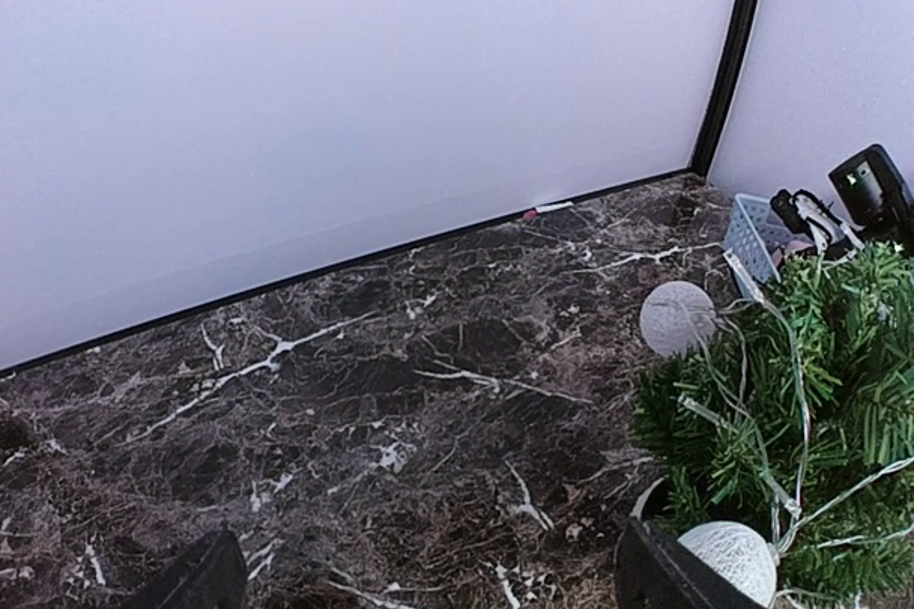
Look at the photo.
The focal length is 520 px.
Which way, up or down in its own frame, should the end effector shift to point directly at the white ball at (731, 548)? down
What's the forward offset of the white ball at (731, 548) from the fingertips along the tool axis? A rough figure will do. around 0.04 metres
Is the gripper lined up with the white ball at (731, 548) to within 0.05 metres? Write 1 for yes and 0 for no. 0
